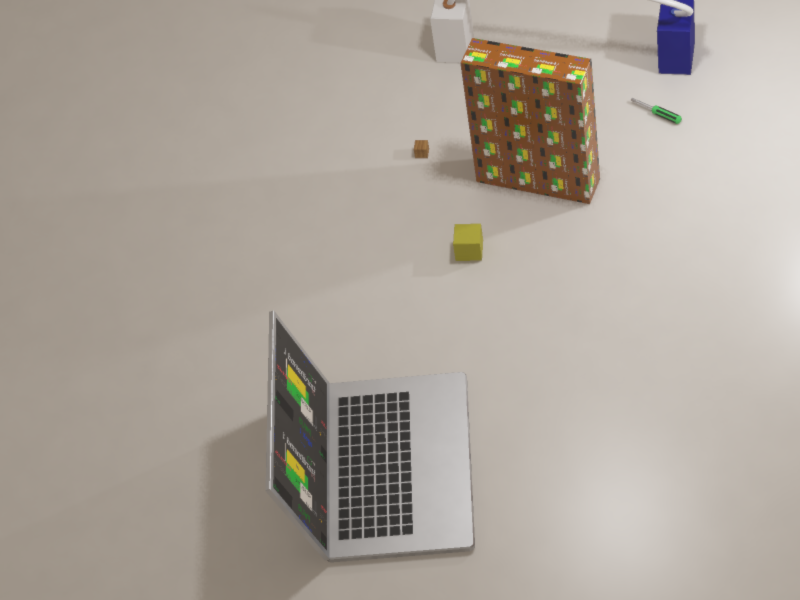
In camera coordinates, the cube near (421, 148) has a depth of 12.7 ft.
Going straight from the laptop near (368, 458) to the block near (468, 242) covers 1.4 ft.
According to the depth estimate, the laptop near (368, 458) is 11.4 ft from the camera.
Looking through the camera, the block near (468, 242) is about 12.1 ft away.
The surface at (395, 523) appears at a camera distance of 11.2 ft.
